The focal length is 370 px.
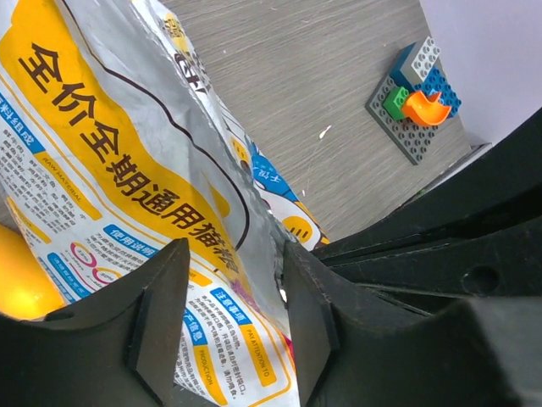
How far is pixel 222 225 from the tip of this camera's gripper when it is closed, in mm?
16

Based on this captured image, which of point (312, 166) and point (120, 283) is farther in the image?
point (312, 166)

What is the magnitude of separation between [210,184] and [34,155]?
0.285 ft

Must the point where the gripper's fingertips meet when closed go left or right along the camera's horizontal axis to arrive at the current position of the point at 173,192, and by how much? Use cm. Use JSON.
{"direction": "left", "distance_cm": 2.8}

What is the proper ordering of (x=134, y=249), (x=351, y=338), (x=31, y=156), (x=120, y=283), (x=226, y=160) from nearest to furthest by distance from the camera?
(x=351, y=338) → (x=120, y=283) → (x=226, y=160) → (x=31, y=156) → (x=134, y=249)

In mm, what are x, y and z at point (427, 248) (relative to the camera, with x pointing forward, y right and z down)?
(123, 50, 15)

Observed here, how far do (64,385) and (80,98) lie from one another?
0.400 feet

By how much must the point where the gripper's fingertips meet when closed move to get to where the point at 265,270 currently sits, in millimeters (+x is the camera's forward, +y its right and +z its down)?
(3, 13, 9)

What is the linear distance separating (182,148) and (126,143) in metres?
0.025

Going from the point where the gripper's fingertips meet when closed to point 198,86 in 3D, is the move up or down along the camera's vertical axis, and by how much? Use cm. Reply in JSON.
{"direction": "up", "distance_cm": 6.1}

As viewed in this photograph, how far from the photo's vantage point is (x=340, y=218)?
506mm

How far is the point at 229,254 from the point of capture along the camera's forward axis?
18.4 centimetres

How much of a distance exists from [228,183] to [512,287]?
0.090 metres

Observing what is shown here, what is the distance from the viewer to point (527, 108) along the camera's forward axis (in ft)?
2.015

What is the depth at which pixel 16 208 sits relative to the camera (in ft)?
0.632

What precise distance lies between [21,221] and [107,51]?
0.136 m

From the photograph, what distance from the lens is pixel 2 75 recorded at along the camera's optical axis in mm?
140

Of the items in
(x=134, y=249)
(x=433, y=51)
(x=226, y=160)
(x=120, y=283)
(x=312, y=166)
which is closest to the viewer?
(x=120, y=283)

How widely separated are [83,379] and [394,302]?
0.106 m

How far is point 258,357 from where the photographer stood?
22.3 cm

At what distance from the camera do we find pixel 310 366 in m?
0.095

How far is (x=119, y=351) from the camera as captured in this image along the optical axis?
6.2 centimetres

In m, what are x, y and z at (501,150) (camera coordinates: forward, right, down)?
(0.112, 0.067, -0.015)

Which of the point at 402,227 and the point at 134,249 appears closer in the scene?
the point at 402,227

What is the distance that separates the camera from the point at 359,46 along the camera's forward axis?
21.08 inches

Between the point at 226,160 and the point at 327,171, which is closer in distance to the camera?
the point at 226,160

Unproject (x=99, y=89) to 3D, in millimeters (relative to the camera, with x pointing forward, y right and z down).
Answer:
(135, -66, -44)
